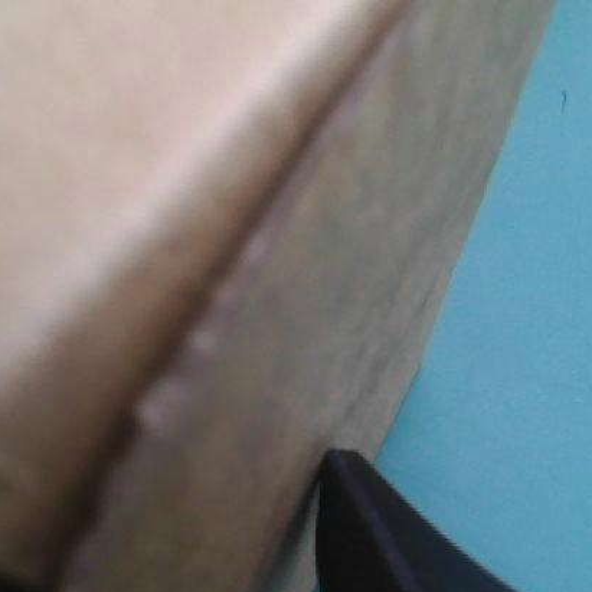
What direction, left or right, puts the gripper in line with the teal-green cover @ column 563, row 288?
Right

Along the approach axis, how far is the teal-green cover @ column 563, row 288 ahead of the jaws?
0.110 meters

